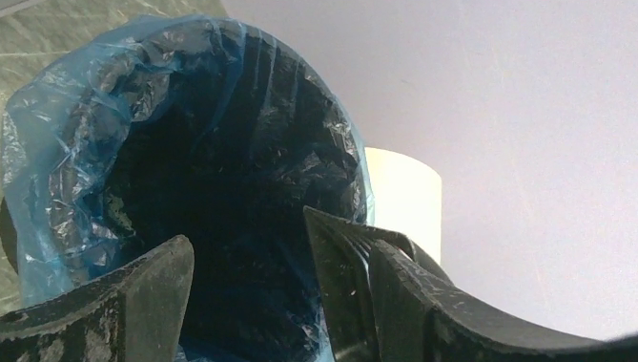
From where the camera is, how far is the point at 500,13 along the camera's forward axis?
1.481 feet

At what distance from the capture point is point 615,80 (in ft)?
1.437

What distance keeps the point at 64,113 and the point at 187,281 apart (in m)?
0.106

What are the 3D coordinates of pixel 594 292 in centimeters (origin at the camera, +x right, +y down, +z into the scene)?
(39.4, 16.1, 60.2)

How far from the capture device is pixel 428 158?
604 millimetres

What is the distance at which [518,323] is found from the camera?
7.8 cm

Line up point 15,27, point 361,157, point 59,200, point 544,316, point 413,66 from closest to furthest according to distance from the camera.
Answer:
point 59,200 < point 361,157 < point 15,27 < point 413,66 < point 544,316

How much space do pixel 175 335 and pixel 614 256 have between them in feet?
2.004

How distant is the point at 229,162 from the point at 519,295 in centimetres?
54.6

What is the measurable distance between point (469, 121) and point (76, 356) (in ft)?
1.769

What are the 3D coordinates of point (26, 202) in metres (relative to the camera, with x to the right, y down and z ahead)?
(-0.129, 0.009, 0.173)

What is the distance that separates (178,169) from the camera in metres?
0.397

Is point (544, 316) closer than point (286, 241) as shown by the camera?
No

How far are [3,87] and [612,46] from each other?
1.969ft

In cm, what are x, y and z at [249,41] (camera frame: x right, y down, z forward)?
(-4.8, -9.4, 28.0)

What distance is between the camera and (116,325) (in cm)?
8.3

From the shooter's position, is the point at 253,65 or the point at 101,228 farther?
the point at 253,65

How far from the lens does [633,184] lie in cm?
49.0

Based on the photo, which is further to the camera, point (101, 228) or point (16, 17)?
point (16, 17)

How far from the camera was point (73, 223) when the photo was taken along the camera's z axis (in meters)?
0.178

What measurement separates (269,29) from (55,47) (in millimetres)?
282

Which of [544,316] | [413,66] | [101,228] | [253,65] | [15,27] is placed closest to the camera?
[101,228]

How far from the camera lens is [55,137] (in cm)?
17.9
